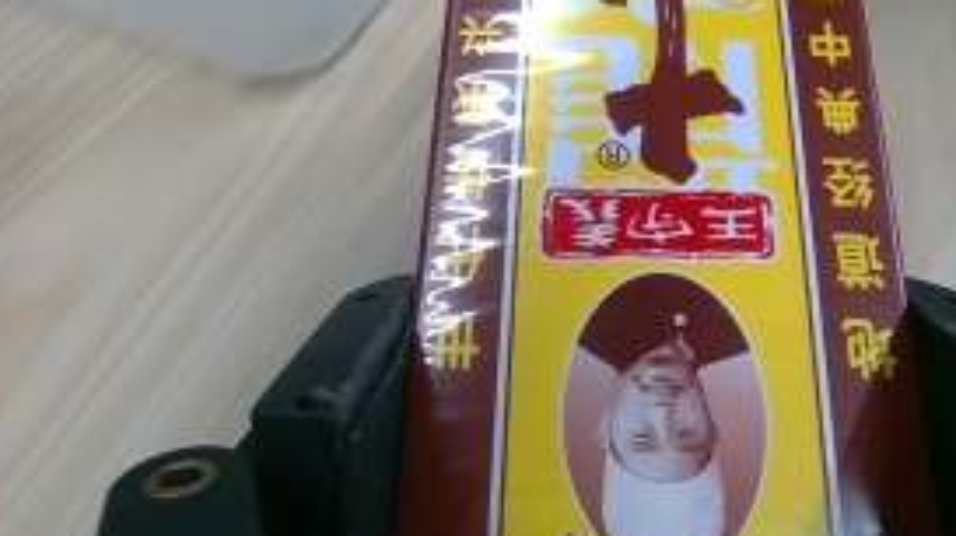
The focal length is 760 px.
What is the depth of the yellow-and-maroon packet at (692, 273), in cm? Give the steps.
Real span: about 5.2 cm
Edge pixels: (421, 271), (901, 275)
Span in the image = sqrt((901 - 421)^2 + (275 - 271)^2) = 480 px
Distance from the camera = focal length * real span / span in the image = 760 * 5.2 / 480 = 8.2 cm
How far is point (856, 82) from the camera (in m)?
0.091
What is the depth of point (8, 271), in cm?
16.5
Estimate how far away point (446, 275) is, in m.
0.082
